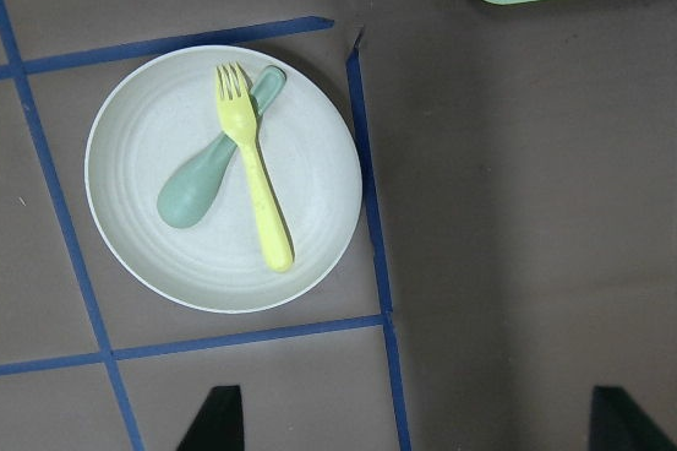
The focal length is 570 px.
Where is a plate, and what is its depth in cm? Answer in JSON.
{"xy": [156, 120], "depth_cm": 42.6}
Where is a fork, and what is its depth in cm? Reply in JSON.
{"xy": [235, 106], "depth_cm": 40.6}
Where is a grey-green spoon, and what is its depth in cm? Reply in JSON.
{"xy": [186, 196], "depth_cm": 43.0}
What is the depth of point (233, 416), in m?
0.13
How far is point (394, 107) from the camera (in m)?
0.43
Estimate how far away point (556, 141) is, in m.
0.44
